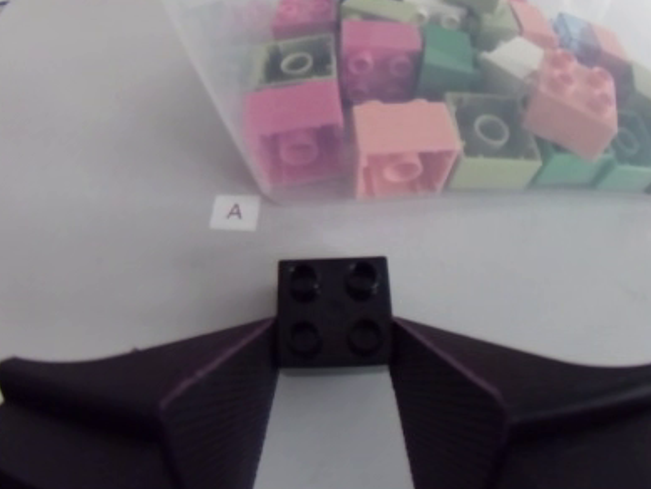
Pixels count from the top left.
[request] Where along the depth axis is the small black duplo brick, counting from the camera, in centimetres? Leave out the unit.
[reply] 10.0
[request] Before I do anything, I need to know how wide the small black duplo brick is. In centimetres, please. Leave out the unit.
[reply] 3.1
